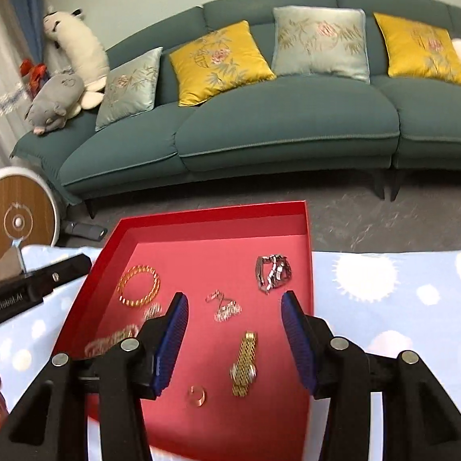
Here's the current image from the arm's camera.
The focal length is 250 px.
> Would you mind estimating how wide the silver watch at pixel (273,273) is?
1.4in.
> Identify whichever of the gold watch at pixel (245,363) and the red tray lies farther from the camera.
The red tray.
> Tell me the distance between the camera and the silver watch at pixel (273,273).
9.2in.
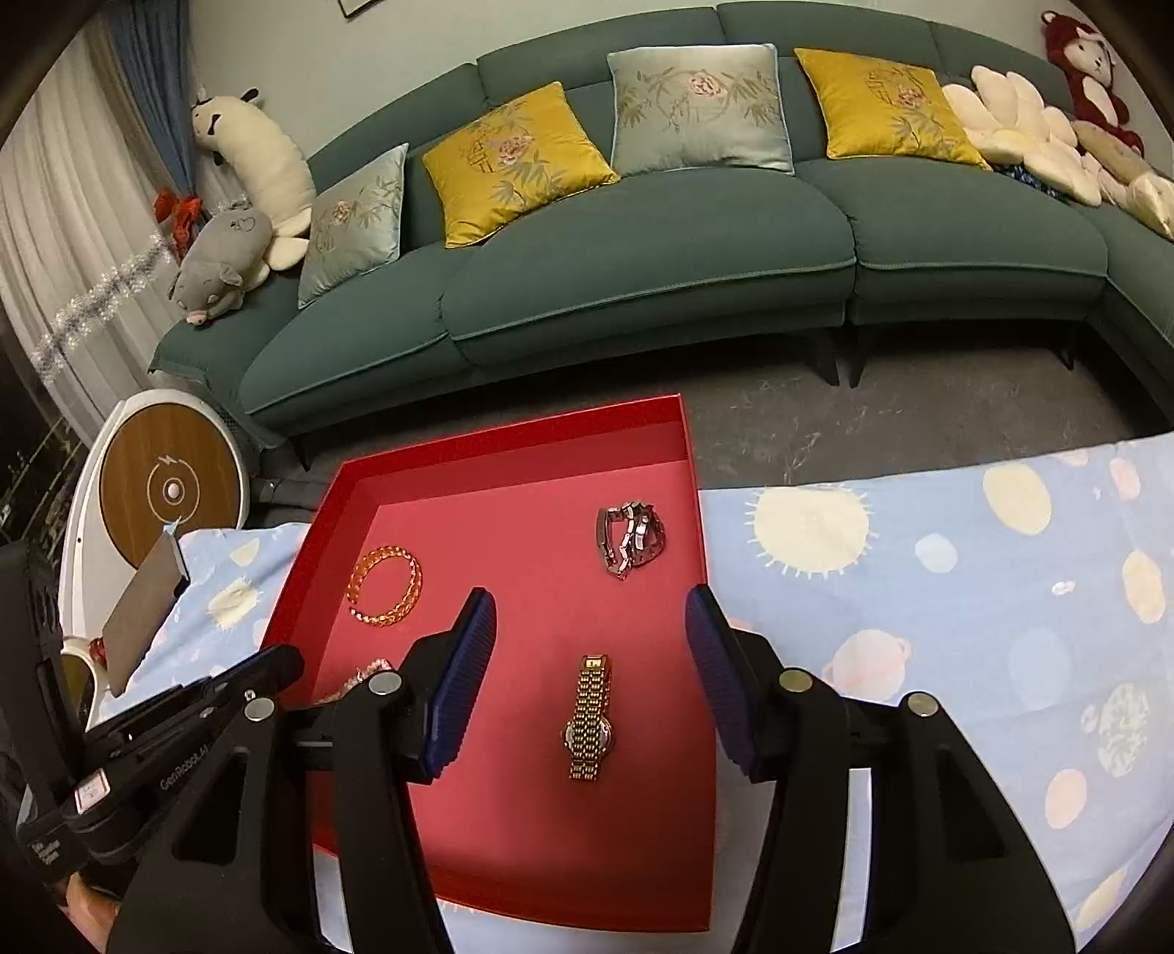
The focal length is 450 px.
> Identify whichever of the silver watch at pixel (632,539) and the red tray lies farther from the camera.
The red tray.
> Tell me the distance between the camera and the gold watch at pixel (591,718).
6.7in.
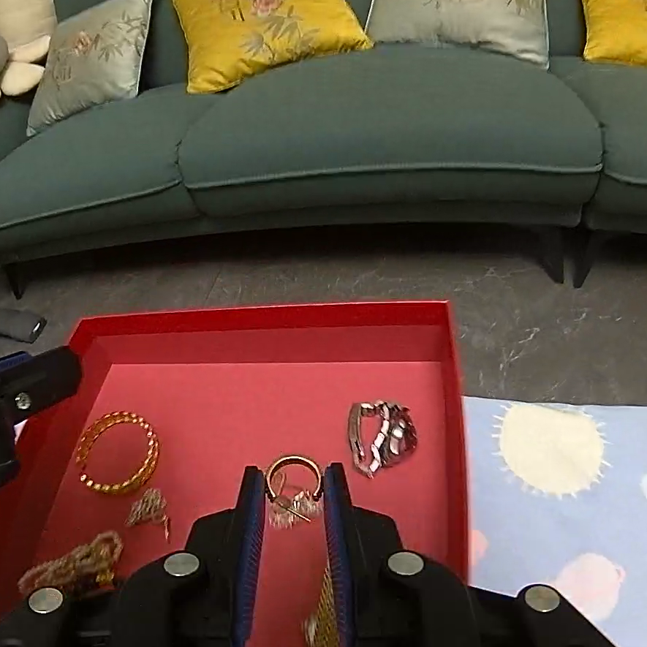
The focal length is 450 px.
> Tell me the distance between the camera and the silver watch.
8.8in.
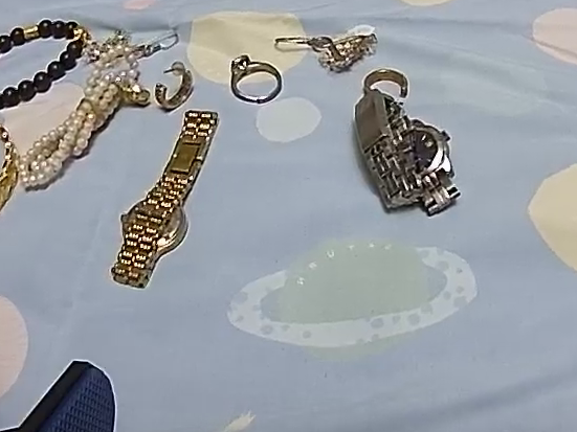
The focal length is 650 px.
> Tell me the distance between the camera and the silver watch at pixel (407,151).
8.6in.
